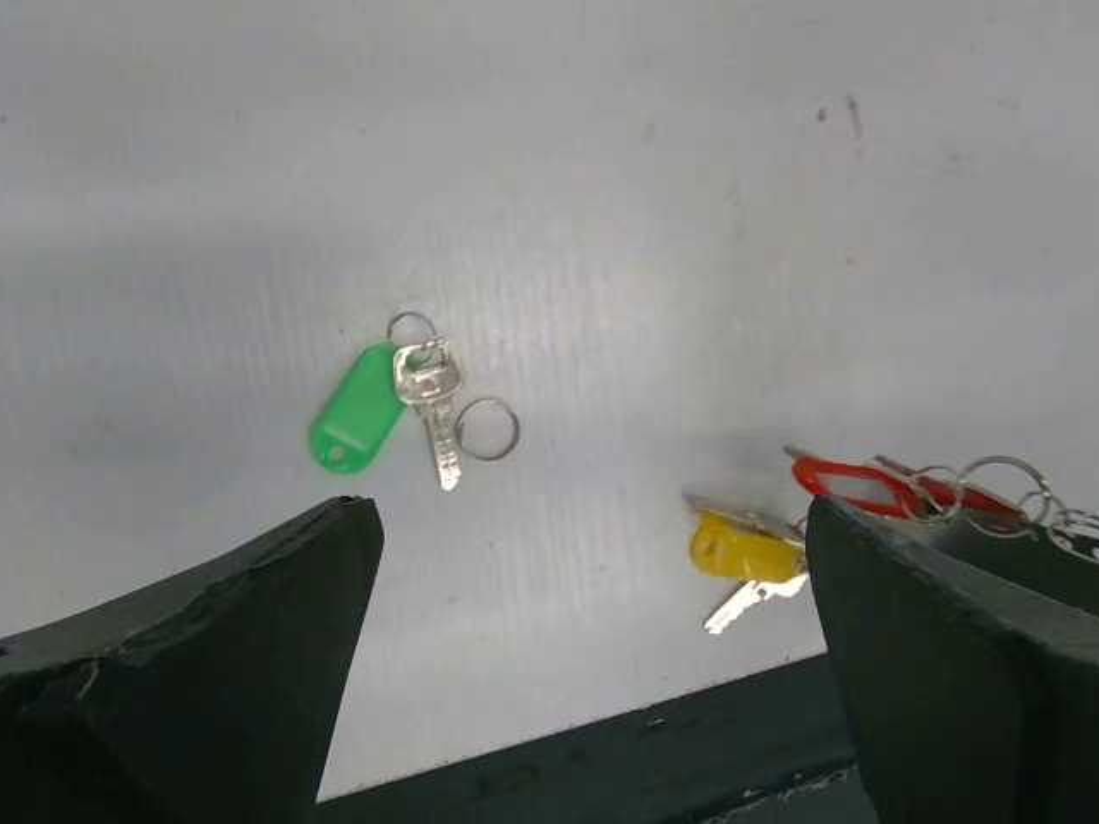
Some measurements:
- Depth of the yellow-capped key at pixel 739,553 from the viewer?
[1] 57.2 cm [2] 8.6 cm [3] 30.4 cm [4] 16.2 cm
- [3]
- Looking at the picture, what's the actual width of the green-tagged key at pixel 351,430?
[1] 4.8 cm [2] 2.2 cm
- [2]
- Actual length of the green-tagged key at pixel 351,430, please.
[1] 1.5 cm [2] 2.5 cm [3] 4.1 cm [4] 6.7 cm
- [3]
- Tell me the distance from the camera to the green-tagged key at pixel 351,430.
[1] 2.8 cm [2] 25.5 cm [3] 12.1 cm [4] 5.8 cm
- [2]
